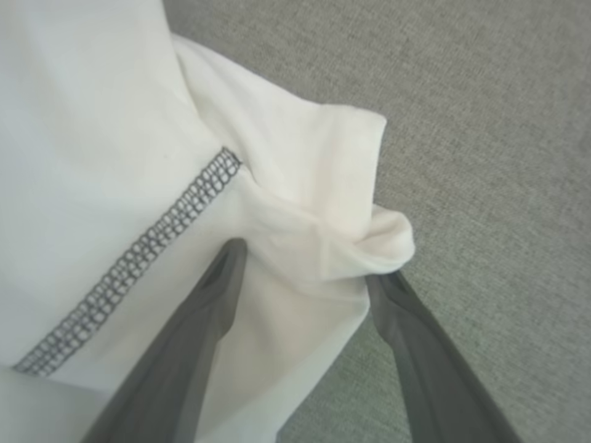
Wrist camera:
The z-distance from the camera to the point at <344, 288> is 3.9 inches.
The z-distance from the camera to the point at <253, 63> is 4.2 inches.
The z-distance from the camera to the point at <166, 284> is 4.0 inches.
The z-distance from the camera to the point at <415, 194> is 4.2 inches.
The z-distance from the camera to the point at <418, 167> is 4.2 inches.
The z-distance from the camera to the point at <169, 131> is 4.0 inches.
